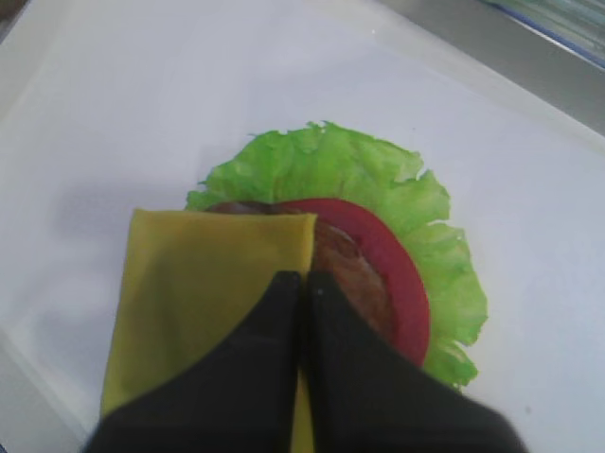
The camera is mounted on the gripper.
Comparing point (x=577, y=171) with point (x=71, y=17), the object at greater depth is point (x=71, y=17).
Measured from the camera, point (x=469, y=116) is 18.3cm away.
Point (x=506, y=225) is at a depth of 17.4cm.
